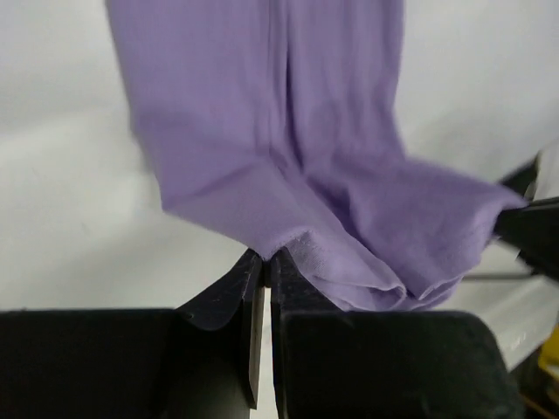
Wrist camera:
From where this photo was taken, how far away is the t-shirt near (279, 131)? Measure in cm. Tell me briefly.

Approximately 27.1 centimeters.

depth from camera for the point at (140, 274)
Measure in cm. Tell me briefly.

The point at (140, 274) sits about 26.8 centimeters away.

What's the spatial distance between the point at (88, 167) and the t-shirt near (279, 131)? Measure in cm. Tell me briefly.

The distance is about 13.8 centimeters.

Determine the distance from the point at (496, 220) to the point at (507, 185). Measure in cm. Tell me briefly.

Around 30.4 centimeters, point to point.

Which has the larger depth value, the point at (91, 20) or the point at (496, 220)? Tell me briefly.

The point at (496, 220) sits farther back.

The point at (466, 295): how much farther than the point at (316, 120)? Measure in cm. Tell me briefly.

It's 28.6 centimeters farther away.

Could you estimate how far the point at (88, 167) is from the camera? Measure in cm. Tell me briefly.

It's about 22.0 centimeters away.

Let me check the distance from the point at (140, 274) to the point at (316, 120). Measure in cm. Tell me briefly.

Close to 18.9 centimeters.

